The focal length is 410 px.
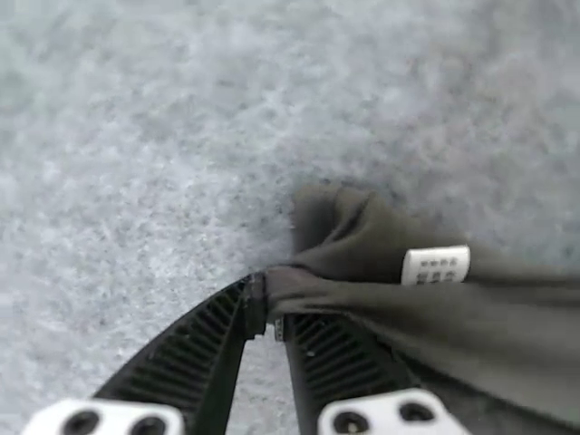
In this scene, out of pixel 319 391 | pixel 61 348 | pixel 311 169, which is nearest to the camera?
pixel 319 391

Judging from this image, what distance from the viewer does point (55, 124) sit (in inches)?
3.86

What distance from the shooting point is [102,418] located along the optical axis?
0.071m

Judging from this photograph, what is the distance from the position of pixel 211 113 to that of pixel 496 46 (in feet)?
0.216

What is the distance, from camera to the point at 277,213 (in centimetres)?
10.9

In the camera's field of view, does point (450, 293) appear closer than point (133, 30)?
No

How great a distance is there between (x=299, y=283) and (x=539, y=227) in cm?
6.7

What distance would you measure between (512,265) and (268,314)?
6.8 cm

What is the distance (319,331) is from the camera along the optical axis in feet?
0.326

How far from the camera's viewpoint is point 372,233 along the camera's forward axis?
10.7cm

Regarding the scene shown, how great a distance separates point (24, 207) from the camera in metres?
0.107

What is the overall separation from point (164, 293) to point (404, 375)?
0.069m

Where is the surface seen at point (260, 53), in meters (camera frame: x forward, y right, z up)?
(0.092, -0.004, 0.036)

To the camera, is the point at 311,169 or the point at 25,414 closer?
the point at 311,169

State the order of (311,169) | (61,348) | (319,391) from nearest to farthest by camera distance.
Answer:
(319,391) < (311,169) < (61,348)

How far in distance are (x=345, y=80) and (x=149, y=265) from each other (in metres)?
0.071

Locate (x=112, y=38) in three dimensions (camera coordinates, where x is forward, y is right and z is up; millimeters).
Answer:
(90, -36, 38)

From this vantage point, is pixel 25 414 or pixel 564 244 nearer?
pixel 564 244

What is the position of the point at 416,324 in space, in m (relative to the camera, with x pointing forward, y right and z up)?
(0.114, 0.037, -0.031)

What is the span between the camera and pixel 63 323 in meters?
0.124

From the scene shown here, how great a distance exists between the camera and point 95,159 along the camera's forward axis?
10.2cm

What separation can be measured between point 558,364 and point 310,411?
0.083m

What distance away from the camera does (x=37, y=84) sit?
0.309 feet
